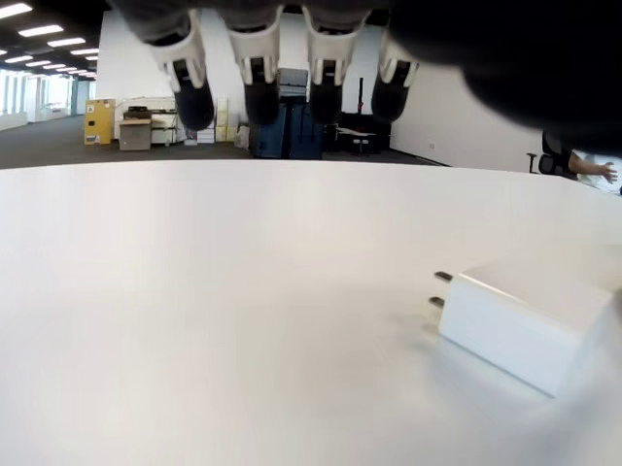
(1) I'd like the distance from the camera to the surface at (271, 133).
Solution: about 16.2 ft
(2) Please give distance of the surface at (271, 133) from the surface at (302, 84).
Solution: about 3.2 ft
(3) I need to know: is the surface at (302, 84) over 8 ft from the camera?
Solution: yep
